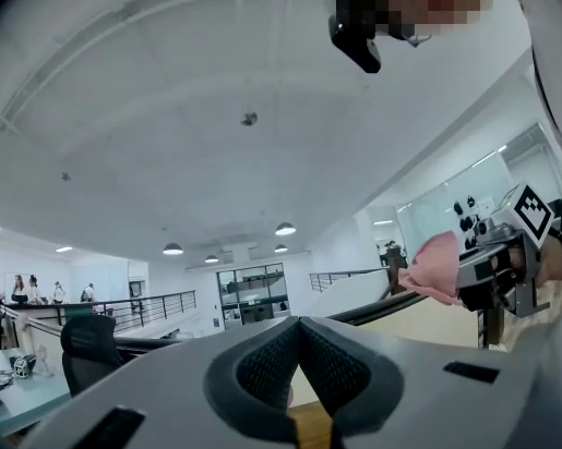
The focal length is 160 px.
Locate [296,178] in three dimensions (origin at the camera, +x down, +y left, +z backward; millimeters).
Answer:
(-1101, -351, -3829)

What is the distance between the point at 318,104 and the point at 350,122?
2.252 ft

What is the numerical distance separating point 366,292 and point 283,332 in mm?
2439

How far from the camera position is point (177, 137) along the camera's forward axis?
7.916 feet

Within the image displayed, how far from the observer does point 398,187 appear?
314.2 cm

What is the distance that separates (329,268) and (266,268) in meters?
2.532

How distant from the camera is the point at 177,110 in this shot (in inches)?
78.18

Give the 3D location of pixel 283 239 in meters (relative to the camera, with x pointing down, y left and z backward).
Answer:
(0.549, -0.078, -6.119)

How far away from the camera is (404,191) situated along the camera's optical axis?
324.7 centimetres

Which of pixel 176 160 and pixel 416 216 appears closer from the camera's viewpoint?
pixel 176 160

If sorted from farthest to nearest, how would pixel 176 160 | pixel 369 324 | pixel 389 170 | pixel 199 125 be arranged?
pixel 176 160, pixel 199 125, pixel 389 170, pixel 369 324

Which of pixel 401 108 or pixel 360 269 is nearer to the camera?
pixel 401 108

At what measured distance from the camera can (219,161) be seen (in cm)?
310.8

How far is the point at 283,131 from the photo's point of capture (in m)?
2.698

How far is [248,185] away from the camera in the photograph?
12.723 ft

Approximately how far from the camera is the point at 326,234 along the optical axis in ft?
15.994

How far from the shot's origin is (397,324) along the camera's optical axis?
1.668 ft

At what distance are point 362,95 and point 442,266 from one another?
2.996 m

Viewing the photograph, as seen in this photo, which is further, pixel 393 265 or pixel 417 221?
pixel 417 221

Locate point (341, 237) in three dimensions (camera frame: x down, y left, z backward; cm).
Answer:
(32.5, -159.8, -419.8)

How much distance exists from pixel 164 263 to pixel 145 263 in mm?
776

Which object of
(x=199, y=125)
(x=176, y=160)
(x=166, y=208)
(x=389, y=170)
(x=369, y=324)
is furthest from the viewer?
(x=166, y=208)

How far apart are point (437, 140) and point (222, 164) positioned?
3404 millimetres
